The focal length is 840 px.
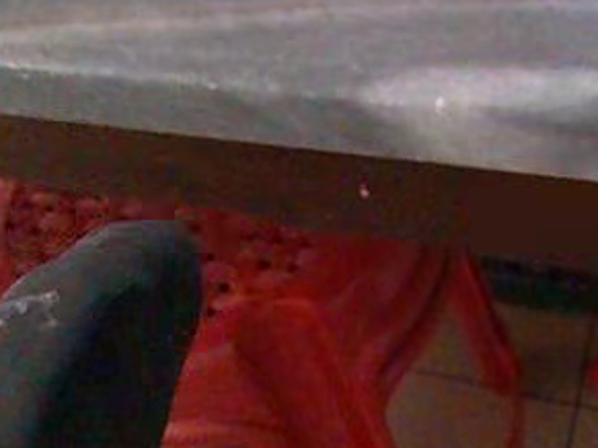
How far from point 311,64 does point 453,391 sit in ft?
2.455

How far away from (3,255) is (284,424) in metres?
0.186

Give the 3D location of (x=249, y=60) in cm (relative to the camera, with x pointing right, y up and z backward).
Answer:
(-0.9, 3.2, -16.7)

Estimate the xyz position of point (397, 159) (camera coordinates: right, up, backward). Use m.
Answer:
(0.019, 0.013, -0.162)

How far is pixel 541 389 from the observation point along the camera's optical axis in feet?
2.744

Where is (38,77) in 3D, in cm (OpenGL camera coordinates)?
(-5.5, 3.1, -18.6)

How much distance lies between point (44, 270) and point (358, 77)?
0.088 metres

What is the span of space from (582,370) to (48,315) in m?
0.839

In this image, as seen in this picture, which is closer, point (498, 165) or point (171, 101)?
point (498, 165)

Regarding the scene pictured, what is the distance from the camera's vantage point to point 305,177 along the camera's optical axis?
0.180 m

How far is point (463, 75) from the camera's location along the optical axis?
0.487 ft

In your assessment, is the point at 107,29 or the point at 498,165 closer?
the point at 498,165

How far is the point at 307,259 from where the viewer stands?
426 millimetres

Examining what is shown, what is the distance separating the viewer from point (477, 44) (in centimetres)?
15.3

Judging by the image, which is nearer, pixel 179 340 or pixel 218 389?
pixel 179 340

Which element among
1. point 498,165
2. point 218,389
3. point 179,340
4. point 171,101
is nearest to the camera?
point 179,340

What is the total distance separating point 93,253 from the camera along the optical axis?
0.084 m

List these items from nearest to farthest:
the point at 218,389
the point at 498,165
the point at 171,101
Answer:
the point at 498,165, the point at 171,101, the point at 218,389

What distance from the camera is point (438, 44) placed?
15.5 cm

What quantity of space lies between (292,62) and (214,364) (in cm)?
29.9

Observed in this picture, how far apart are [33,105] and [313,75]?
72mm

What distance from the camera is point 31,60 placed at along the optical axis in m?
0.186

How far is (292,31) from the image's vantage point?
0.554 feet
